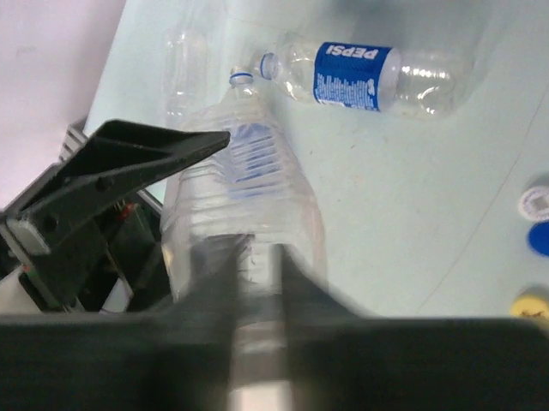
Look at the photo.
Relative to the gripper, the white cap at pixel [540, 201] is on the right.
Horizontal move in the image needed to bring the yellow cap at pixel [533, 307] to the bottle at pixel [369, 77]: left.
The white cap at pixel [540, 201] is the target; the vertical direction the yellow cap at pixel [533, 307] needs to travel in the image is up.
